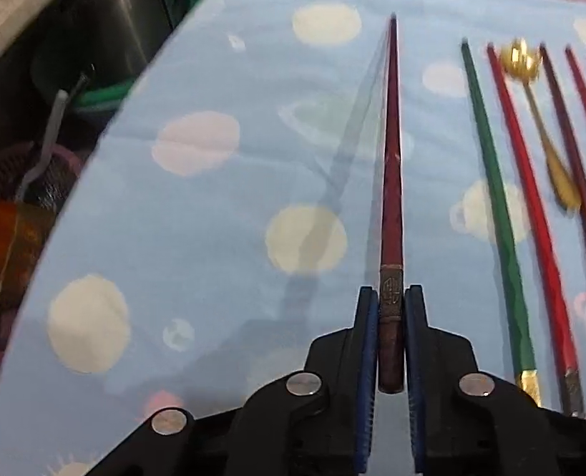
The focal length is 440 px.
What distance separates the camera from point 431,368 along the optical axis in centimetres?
8.0

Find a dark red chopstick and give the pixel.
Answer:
[391,164]

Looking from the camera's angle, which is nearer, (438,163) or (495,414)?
(495,414)

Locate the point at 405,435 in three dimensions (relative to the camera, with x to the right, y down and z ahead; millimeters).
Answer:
(38, 76, 151)

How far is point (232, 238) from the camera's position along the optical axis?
19.9 cm

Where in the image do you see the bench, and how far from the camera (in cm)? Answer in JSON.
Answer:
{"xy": [218, 64], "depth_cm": 25.6}

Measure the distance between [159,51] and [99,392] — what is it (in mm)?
509

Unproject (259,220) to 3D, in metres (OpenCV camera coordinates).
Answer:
(-0.015, -0.008, 0.201)

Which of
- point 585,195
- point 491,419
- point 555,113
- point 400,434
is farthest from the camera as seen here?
point 555,113

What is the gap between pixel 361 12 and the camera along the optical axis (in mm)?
267

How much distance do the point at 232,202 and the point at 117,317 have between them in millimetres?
77

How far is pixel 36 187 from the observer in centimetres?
51.2

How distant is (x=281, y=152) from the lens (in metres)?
0.218

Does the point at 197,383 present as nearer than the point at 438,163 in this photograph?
Yes

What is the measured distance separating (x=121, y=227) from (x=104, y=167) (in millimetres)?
43

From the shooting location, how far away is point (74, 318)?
190 millimetres

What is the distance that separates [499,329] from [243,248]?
11.5 centimetres

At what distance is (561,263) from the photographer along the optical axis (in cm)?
17.1

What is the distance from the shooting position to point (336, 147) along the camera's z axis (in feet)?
0.705

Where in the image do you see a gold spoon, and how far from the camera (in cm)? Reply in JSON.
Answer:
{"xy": [540, 121], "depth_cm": 20.8}
